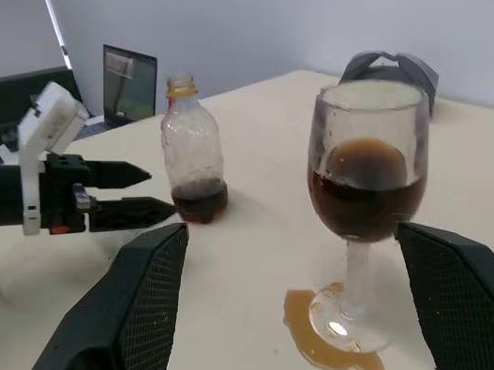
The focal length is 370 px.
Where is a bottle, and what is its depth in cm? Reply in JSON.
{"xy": [194, 162], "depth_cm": 35.4}
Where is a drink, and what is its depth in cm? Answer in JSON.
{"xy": [363, 197], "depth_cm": 18.5}
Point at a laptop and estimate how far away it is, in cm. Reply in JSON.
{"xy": [129, 70], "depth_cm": 91.6}
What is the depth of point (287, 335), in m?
0.252
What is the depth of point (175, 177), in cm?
36.2
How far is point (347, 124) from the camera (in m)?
0.179
